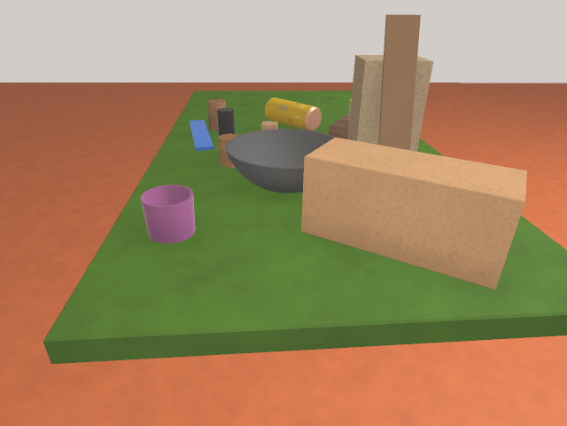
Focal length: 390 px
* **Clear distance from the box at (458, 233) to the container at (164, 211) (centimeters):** 13 cm
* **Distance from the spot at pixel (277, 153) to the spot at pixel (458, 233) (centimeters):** 35 cm
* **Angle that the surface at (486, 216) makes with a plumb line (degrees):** 0 deg
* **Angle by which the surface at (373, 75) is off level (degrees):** 90 deg
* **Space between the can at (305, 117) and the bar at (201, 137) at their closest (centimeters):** 14 cm
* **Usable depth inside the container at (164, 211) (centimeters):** 5 cm
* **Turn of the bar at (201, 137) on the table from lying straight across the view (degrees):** 75 deg
